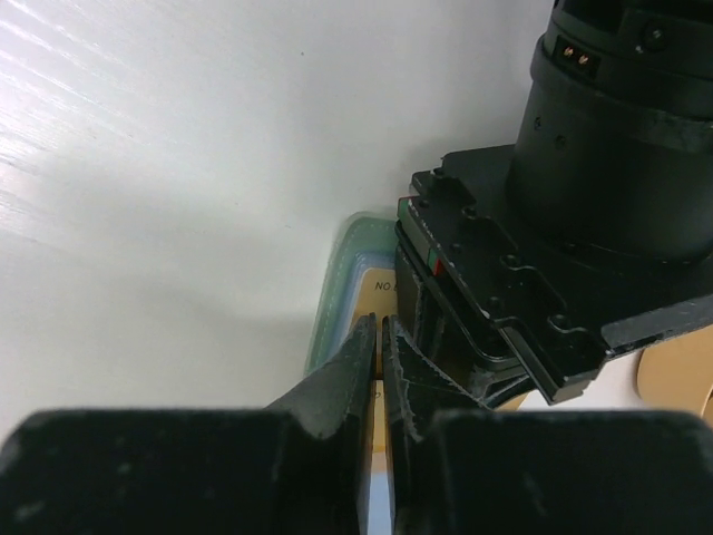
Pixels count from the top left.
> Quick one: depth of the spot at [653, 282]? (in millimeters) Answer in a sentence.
Along the camera's viewing axis, the spot at [653, 282] is 108mm out.
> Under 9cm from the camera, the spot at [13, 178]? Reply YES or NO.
NO.
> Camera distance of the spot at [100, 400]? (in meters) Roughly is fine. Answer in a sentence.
The distance from the camera to the spot at [100, 400] is 0.14m.
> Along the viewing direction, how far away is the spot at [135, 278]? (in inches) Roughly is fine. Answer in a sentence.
The spot at [135, 278] sits 5in from the camera.
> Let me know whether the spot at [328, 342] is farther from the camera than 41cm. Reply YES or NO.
NO.
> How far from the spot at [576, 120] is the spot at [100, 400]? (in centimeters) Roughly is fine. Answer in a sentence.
The distance from the spot at [100, 400] to the spot at [576, 120] is 15cm.
